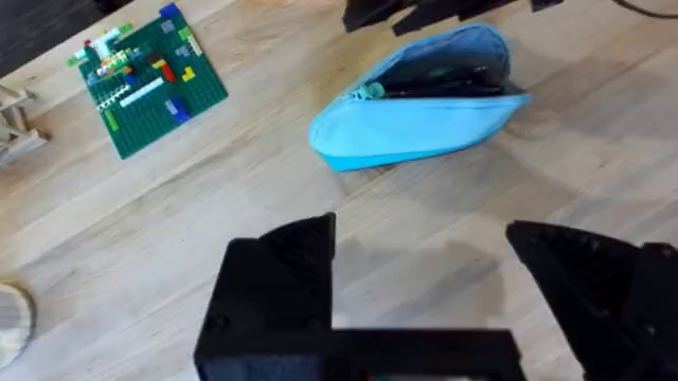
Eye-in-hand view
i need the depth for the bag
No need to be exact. ~369 mm
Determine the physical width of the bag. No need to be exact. ~120 mm
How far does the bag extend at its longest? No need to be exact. ~228 mm
